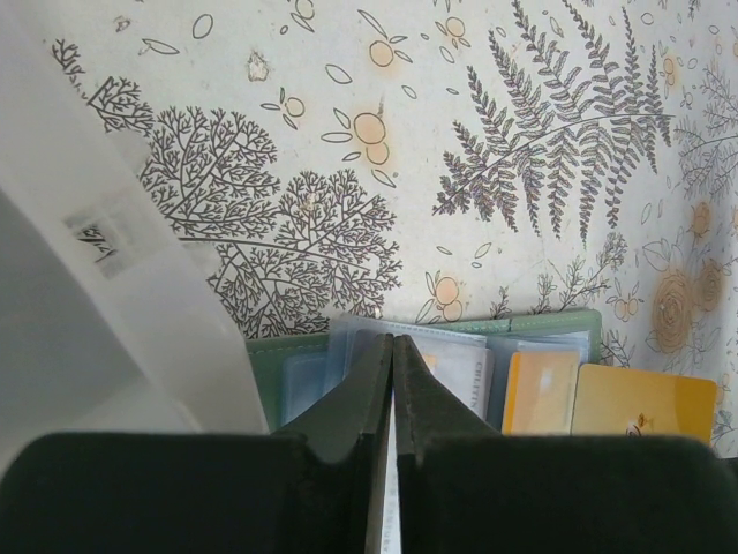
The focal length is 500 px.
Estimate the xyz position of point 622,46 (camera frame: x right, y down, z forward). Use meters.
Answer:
(0.116, -0.105, 0.218)

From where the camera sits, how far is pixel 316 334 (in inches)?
5.79

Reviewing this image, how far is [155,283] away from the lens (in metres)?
0.122

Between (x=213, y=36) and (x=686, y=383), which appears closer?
(x=213, y=36)

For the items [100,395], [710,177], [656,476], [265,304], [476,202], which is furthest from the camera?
[710,177]

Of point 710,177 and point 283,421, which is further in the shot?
point 710,177

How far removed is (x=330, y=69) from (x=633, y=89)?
0.158 m

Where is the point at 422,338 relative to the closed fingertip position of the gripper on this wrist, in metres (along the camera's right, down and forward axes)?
(0.010, 0.000, 0.013)

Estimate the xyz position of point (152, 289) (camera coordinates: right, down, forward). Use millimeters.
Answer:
(-51, 3, 122)

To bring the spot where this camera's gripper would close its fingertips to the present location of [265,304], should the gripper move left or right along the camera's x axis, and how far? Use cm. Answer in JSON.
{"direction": "left", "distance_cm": 3.6}

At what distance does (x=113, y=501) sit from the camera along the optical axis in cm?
3.2

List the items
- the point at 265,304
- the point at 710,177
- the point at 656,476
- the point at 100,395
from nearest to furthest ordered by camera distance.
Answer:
the point at 656,476 < the point at 100,395 < the point at 265,304 < the point at 710,177

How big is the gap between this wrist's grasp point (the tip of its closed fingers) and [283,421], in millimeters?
38

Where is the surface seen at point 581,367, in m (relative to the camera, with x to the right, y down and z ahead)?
(0.082, 0.035, 0.184)

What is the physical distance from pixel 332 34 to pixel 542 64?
0.303 feet

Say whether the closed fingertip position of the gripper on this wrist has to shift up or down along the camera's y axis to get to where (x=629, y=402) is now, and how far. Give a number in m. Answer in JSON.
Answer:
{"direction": "down", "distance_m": 0.028}

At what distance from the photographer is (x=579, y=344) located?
0.200 m

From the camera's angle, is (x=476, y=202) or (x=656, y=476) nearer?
(x=656, y=476)

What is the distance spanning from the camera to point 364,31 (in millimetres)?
152

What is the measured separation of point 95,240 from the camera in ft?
0.383

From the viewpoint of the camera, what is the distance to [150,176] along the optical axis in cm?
12.4

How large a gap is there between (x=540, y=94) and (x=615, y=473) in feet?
0.621

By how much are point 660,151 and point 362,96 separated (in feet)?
0.557

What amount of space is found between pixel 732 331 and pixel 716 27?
0.176m

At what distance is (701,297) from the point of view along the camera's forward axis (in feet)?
0.867

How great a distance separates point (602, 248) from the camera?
0.709ft

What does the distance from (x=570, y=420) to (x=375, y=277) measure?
0.097 m
